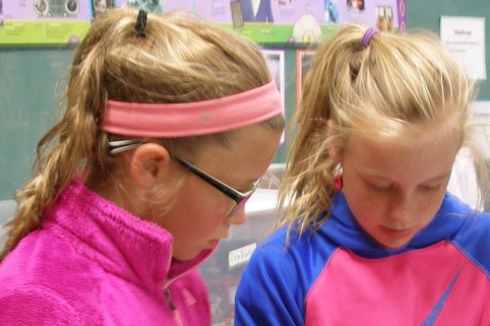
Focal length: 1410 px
Question: I need to know which is larger in reality, the pink headband at (193,116) or the black eyeglasses at (198,174).
Answer: Setting the pink headband at (193,116) against the black eyeglasses at (198,174), the bigger one is the pink headband.

Question: What's the camera depth reading for the pink headband at (193,116), in cm?
Answer: The camera's distance to the pink headband at (193,116) comes out to 134cm.

Question: How much distance separates the camera from the black eyeglasses at (198,174), in cm?
Answer: The distance from the camera to the black eyeglasses at (198,174) is 136cm.

